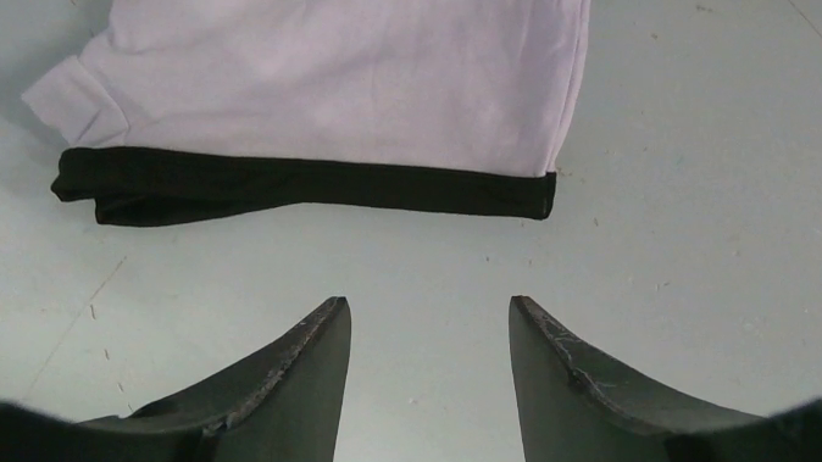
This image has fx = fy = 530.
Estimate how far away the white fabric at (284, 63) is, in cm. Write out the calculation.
Physical span ≈ 21.0 cm
Opposite edges: (61, 63), (582, 63)
Span in the image = 582 - 61 = 521 px
Distance = focal length · physical span / span in the image = 530 · 21.0 / 521 = 21.4 cm
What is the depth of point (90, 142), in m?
0.214
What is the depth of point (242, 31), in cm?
21.7
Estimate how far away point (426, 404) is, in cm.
24.1
